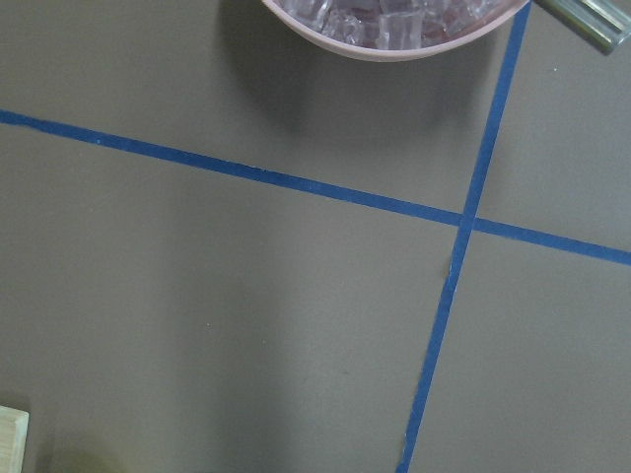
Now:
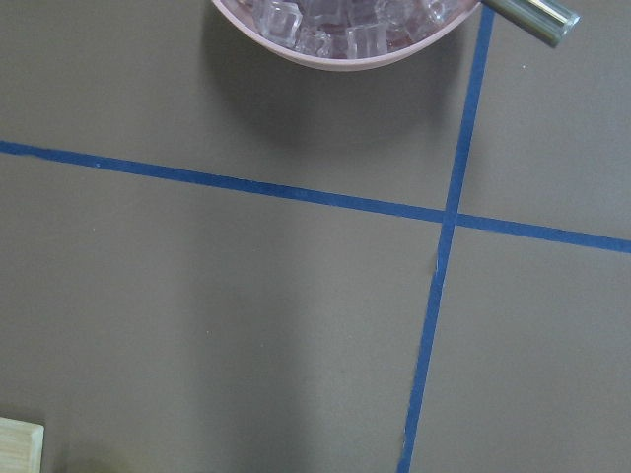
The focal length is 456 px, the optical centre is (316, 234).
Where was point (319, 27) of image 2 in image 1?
[349, 11]
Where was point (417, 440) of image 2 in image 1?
[416, 446]
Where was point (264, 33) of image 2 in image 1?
[290, 12]
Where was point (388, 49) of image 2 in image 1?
[422, 41]
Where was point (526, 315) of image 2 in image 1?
[537, 326]
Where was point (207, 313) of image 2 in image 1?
[208, 306]
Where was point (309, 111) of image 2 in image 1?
[328, 100]
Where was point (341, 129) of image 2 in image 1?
[361, 122]
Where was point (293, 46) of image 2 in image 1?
[320, 30]
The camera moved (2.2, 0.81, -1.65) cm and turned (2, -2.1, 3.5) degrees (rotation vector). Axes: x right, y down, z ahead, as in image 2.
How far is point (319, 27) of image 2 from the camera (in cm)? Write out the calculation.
In image 1: (349, 11)
Lens distortion: small
Without the rotation = (349, 11) rotated by (-2, 2.1, -3.5) degrees = (352, 28)
Parallax in x = 352 − 319 = 33 px
Pixels from centre = 352 − 316 = 36 px
Depth = (focal length × move right − pixels from centre × move ahead) / parallax = (456 × 2.2 − 36 × (-1.65)) / 33 = (1003.2 − (-59.4)) / 33 = 1062.6 / 33 = 32.2 cm
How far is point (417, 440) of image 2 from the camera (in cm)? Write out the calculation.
In image 1: (416, 446)
Lens distortion: small
Without the rotation = (416, 446) rotated by (-2, 2.1, -3.5) degrees = (449, 461)
Parallax in x = 449 − 417 = 32 px
Pixels from centre = 449 − 316 = 133 px
Depth = (focal length × move right − pixels from centre × move ahead) / parallax = (456 × 2.2 − 133 × (-1.65)) / 32 = (1003.2 − (-219.45)) / 32 = 1222.65 / 32 = 38.2 cm
